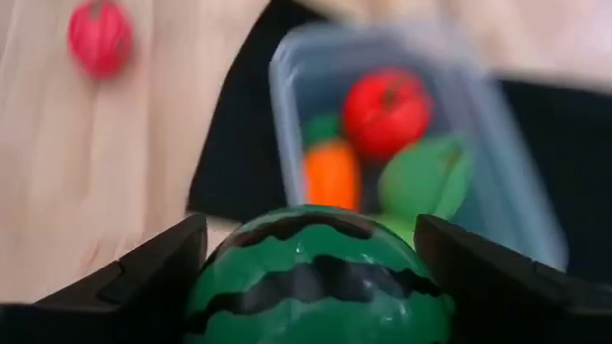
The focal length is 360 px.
Is the dark green striped ball located at (314, 288) nearer the camera than point (6, 48), or is it the reverse?
The dark green striped ball located at (314, 288).
Work out how far point (473, 55) is from the camera's viewpoint. Measure in millimetres. Roughly is fine. Spell it out.
Three hundred thirty-two millimetres.
Taking depth into account, what's the distance between point (140, 121) and point (473, 55) (millimetres)? Roughly is fine. Spell it out.
Two hundred ninety-eight millimetres.
In this picture, how far from the camera is point (119, 149) (millimetres)? Roughly is fine. Spell it out.
Two hundred eighty-five millimetres.
